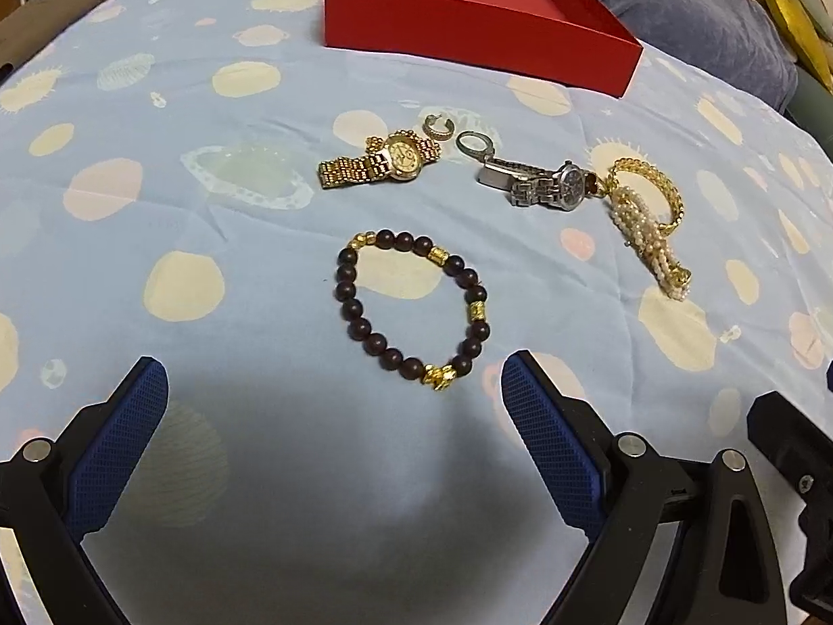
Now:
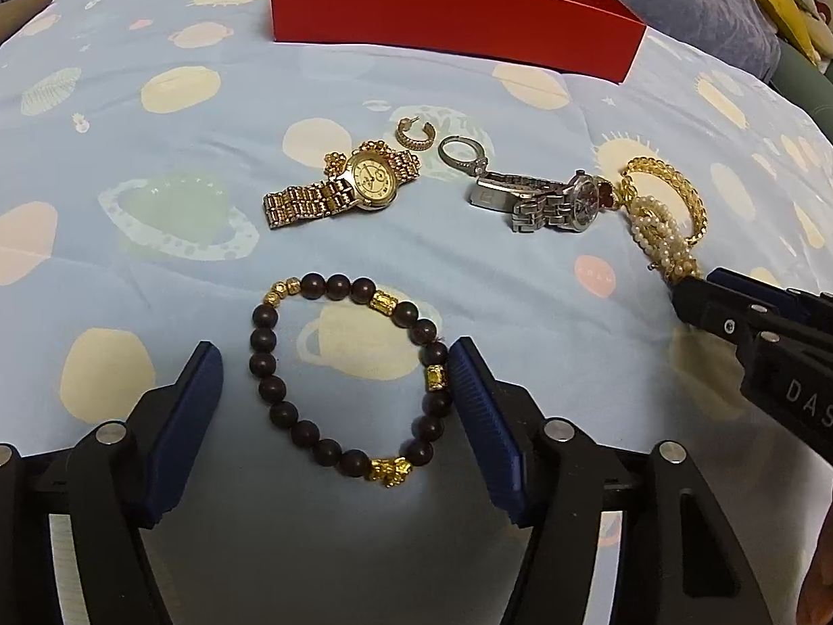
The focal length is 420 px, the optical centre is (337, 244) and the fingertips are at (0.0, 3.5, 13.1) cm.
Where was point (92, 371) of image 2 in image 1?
[175, 283]
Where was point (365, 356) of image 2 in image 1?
[394, 281]
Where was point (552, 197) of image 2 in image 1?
[543, 180]
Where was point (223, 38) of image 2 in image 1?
[281, 40]
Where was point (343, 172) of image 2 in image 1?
[381, 150]
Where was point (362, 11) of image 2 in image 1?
[400, 26]
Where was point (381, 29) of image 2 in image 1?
[415, 42]
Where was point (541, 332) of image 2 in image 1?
[529, 278]
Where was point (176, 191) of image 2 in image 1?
[246, 156]
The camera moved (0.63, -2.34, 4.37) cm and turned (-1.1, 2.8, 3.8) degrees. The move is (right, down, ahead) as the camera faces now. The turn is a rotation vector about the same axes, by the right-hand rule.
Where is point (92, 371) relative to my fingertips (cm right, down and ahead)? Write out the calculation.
Same point in image 1: (175, 283)
Lens distortion: too large to triangulate
Depth by eye: about 11.5 cm
Right of the camera: about -7.9 cm
Down from the camera: about 4.1 cm
From the fingertips = (right, down, depth) - fingertips = (-7.9, 4.1, 11.5) - (0.0, 3.5, 13.1) = (-7.9, 0.6, -1.6) cm
Between the fingers? no
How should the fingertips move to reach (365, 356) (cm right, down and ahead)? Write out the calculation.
Same point in image 1: (394, 281)
Lens distortion: small
Corrected for the turn = (394, 281) rotated by (1.1, -2.8, -3.8) degrees = (375, 270)
Parallax in y = 270 - 356 = -86 px
Pixels from centre = 270 - 244 = 26 px
Depth = (focal length * move down - pixels from centre * move ahead) / parallax = (420 * (-2.34) - 26 * 4.37) / (-86) = (-982.8 - 113.62) / (-86) = -1096.42 / (-86) = 12.7 cm
Right of the camera = (x - centre x) * depth / focal length = (365 - 337) * 12.7 / 420 = 0.8 cm
Down from the camera = (y - centre y) * depth / focal length = (356 - 244) * 12.7 / 420 = 3.4 cm
From the fingertips = (right, down, depth) - fingertips = (0.8, 3.4, 12.7) - (0.0, 3.5, 13.1) = (0.8, -0.1, -0.4) cm
Between the fingers? yes
